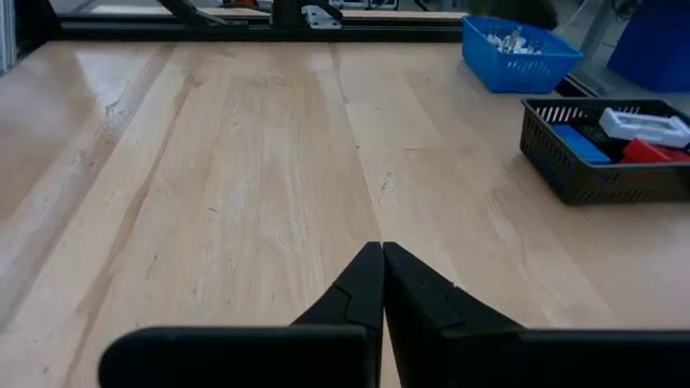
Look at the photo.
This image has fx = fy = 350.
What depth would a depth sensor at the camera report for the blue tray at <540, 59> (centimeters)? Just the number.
44.3
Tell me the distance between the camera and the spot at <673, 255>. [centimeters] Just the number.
27.4
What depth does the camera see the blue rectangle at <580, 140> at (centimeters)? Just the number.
32.9
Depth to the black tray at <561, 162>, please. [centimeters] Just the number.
29.9
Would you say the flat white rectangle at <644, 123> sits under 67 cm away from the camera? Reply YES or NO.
YES.
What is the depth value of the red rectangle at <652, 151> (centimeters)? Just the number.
29.4
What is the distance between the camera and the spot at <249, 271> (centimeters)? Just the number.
24.5
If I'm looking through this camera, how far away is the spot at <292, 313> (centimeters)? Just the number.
22.3
